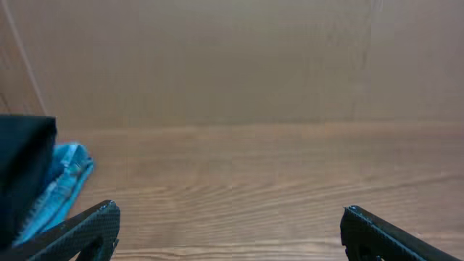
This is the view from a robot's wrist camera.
L/R of the black garment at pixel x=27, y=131 w.r.t. gripper: left
TCP approach offset of the black garment: 20 centimetres
